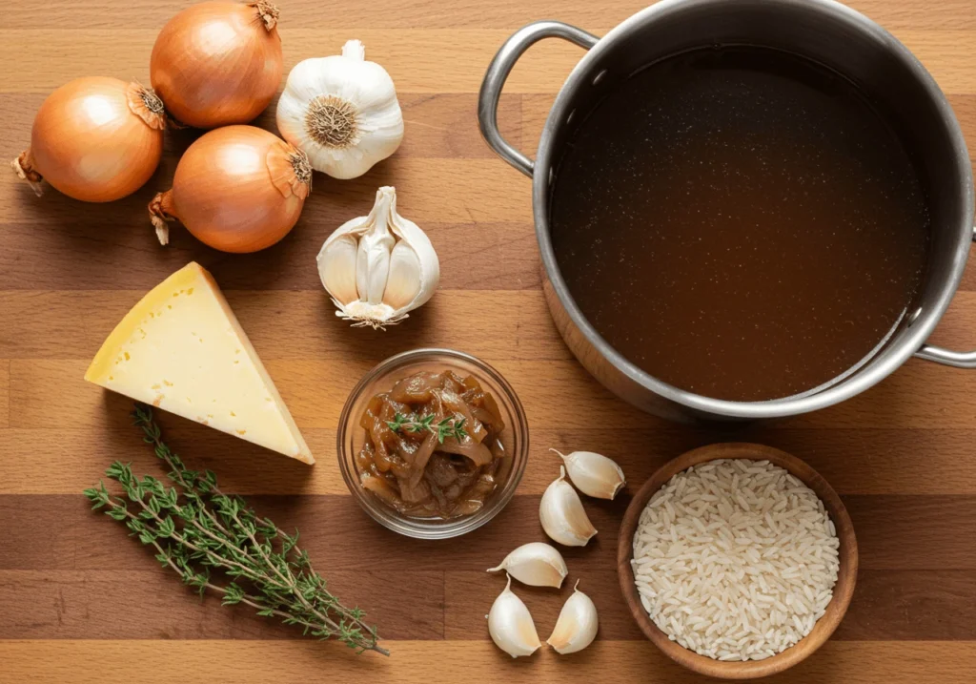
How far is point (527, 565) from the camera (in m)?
0.755
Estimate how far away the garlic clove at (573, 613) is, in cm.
75.3
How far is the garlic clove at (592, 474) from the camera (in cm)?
75.5
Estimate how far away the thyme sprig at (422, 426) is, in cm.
72.2
